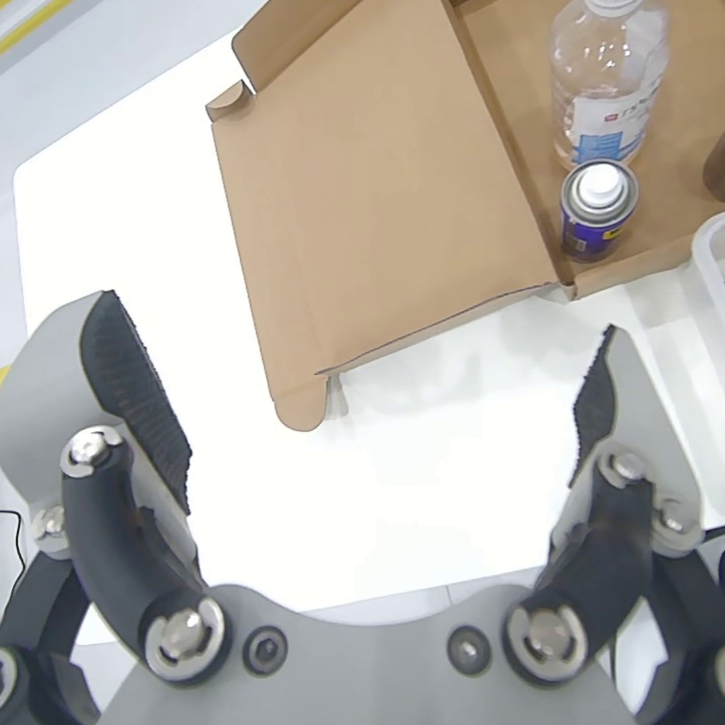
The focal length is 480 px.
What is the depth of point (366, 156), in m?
0.41
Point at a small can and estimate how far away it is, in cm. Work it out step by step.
Pixel: (599, 196)
Opposite edges: (561, 210), (633, 210)
Apparent size = 633 − 561 = 72 px
Real size ≈ 4.1 cm
Distance = focal length × real size ÷ apparent size = 480 × 4.1 ÷ 72 = 27.3 cm
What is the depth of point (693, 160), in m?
0.36
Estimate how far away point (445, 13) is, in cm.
37.5
